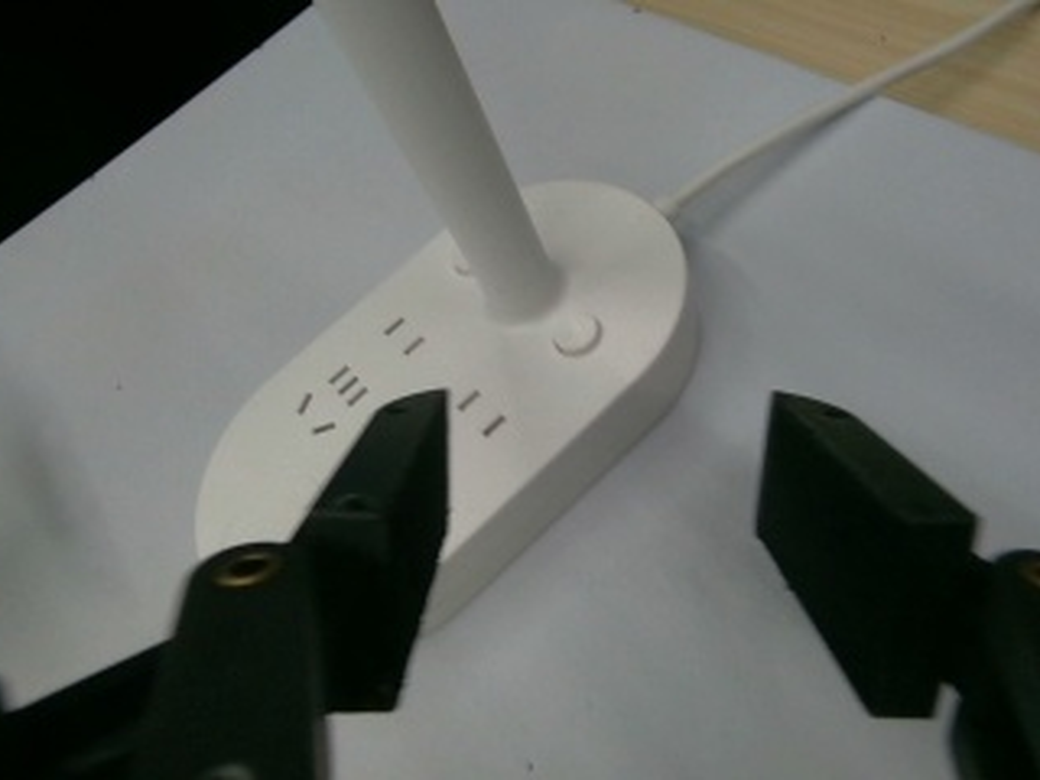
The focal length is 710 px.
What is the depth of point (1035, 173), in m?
0.227
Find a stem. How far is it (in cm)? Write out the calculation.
Pixel: (450, 147)
Edge pixels: (415, 167), (488, 124)
Apparent span = √((488 - 415)² + (167 - 124)²) = 85 px
Real span ≈ 2.0 cm
Depth = focal length · real span / apparent span = 710 · 2.0 / 85 = 16.7 cm
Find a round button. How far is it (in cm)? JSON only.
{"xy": [576, 336], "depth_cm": 21.0}
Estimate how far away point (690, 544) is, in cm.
20.2
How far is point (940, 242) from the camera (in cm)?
22.5
